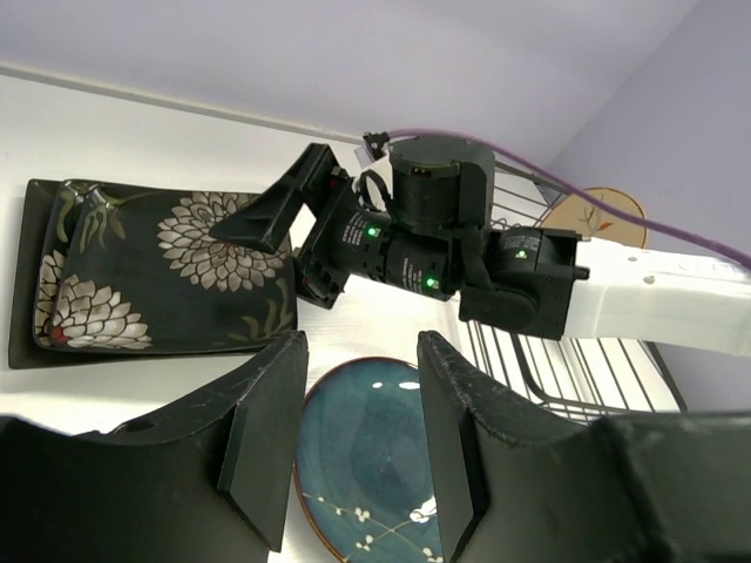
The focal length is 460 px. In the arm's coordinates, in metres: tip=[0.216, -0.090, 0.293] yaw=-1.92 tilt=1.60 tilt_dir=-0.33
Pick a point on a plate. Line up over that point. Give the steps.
Plate: pixel (364, 481)
Spot straight below the gripper: (209, 530)
Gap right in the picture ≈ 0.126 m
Gap up in the picture ≈ 0.053 m
Picture right, in the arm's axes = (cos(yaw), sin(yaw)) = (cos(-1.92), sin(-1.92)) = (-0.342, -0.940)
Picture up, in the arm's axes = (-sin(yaw), cos(yaw)) = (0.940, -0.342)
Move = gap right × picture right + gap up × picture up = 0.126 × (-0.342, -0.940) + 0.053 × (0.940, -0.342) = (0.007, -0.137) m
Goal = tip + move = (0.216, -0.090) + (0.007, -0.137) = (0.223, -0.227) m
Distance to move = √(0.007² + (-0.137)²) = 0.137 m
Lined up already (within 0.02 m)? 0.137 ≥ 0.02, so no
